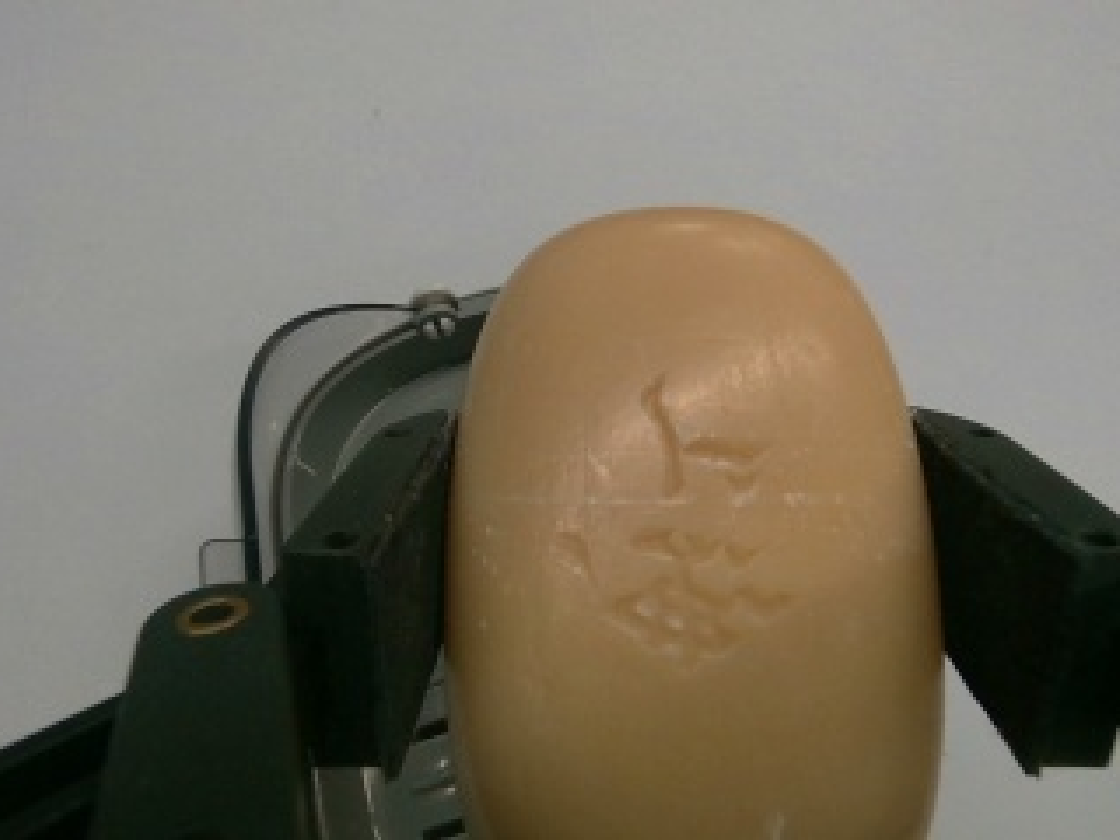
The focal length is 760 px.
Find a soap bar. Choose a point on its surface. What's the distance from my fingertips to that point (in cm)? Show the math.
Where the fingertips would meet: at (663, 470), depth ≈ 11.4 cm
Soap bar: at (694, 638), depth ≈ 7.4 cm
Ahead = object depth - fingertip depth = 7.4 - 11.4 = -4.0 cm
Right of the fingertips ≈ 0.0 cm
Down from the fingertips ≈ 1.4 cm
Total distance = √(ahead² + right² + down²) = √((-4.0)² + 0.0² + 1.4²) = 4.2 cm
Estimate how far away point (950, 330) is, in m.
0.23
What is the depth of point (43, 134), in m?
0.24
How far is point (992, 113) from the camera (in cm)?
29.1
